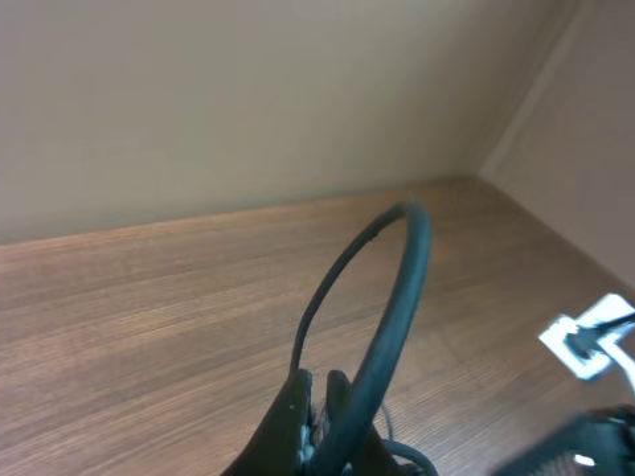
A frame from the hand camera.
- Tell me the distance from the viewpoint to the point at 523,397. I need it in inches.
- 19.7 inches
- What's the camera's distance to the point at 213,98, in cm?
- 50.8 centimetres
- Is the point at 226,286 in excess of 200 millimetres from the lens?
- Yes
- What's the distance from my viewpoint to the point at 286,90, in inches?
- 21.9 inches
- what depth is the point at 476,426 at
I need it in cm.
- 45.1 centimetres
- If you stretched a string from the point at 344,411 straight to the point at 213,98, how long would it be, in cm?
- 49.5 centimetres
